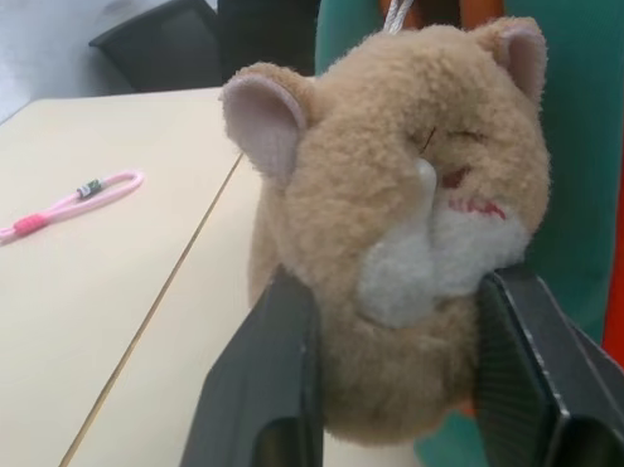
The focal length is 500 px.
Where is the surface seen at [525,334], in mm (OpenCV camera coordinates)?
(28, 14, 65)

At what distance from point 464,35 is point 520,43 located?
1.0cm

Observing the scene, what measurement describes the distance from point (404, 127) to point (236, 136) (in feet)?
0.092

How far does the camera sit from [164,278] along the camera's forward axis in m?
0.377

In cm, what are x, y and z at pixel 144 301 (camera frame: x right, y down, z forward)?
(-11.9, 4.9, 35.9)

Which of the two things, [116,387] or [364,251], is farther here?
[116,387]

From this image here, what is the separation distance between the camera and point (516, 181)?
83 millimetres

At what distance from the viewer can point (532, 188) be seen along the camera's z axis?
0.276 ft

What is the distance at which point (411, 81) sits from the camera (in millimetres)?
82

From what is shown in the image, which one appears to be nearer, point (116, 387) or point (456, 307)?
point (456, 307)

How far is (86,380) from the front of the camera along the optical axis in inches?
12.12

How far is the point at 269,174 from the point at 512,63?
0.049 metres

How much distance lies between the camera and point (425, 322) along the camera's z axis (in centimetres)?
7.9

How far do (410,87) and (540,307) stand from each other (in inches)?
1.59

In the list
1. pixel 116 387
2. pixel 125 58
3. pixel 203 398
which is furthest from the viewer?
pixel 125 58

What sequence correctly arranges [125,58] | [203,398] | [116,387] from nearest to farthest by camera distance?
[203,398] → [116,387] → [125,58]

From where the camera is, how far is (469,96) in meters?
0.084

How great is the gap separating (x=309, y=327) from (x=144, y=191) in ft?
1.478

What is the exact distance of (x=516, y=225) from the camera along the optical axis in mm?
81

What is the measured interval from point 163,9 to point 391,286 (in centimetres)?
98.9

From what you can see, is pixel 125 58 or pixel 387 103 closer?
pixel 387 103

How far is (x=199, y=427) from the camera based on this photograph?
0.205 feet

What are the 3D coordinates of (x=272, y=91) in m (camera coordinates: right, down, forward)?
(-0.006, -0.023, 0.080)
